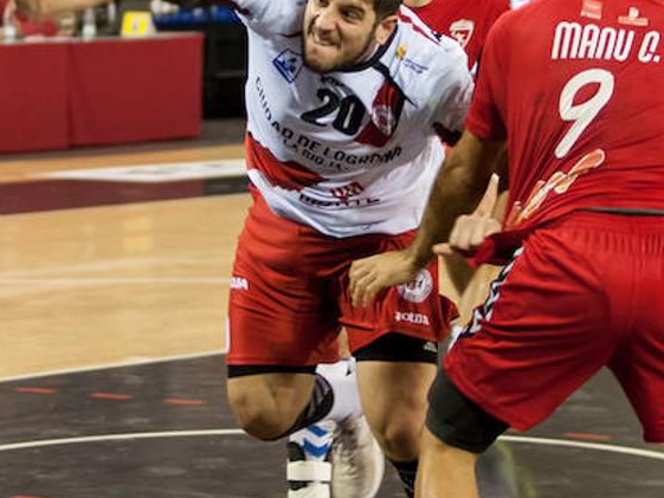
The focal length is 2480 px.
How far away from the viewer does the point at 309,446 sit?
735 cm

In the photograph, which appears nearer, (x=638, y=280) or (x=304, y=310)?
(x=638, y=280)

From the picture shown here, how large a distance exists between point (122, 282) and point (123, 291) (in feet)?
1.14

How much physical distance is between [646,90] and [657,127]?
9cm

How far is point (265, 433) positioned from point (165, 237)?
8.10 metres

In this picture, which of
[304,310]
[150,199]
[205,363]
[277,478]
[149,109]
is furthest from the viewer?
[149,109]

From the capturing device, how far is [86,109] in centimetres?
2133

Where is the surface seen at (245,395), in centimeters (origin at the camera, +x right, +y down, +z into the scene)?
(-25, 42, 711)

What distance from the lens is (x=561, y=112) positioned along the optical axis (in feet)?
18.8

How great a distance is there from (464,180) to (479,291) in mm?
3451

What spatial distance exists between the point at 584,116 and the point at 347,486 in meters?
2.28

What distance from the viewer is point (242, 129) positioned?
2356cm

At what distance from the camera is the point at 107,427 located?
30.5ft

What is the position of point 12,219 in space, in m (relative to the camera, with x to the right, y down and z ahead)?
(-2.08, -0.19, 16.10)

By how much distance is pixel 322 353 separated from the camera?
7174mm

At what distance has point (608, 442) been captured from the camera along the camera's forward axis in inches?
356

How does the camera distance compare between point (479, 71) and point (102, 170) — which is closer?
point (479, 71)

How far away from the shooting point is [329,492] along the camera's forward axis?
744 centimetres

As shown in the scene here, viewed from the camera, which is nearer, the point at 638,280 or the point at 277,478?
the point at 638,280

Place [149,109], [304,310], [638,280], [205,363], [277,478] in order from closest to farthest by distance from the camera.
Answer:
[638,280] < [304,310] < [277,478] < [205,363] < [149,109]

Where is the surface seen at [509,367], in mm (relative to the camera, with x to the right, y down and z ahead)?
(407, 272, 5736)

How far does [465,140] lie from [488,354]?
0.54 meters

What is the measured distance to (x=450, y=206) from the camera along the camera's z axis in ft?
19.5
